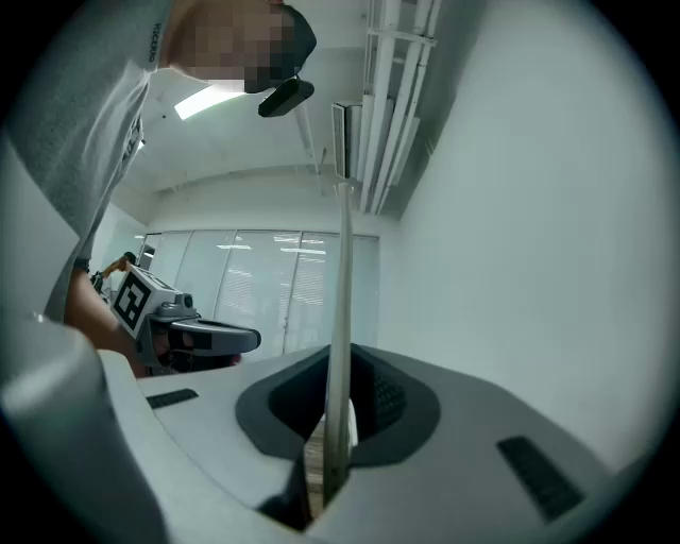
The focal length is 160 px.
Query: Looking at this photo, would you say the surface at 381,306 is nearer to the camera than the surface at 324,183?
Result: yes
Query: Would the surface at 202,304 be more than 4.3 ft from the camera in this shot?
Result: yes
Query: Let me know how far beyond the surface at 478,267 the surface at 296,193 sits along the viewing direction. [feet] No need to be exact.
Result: 5
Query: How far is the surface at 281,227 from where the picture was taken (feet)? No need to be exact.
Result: 6
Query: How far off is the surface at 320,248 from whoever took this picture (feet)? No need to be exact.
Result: 6
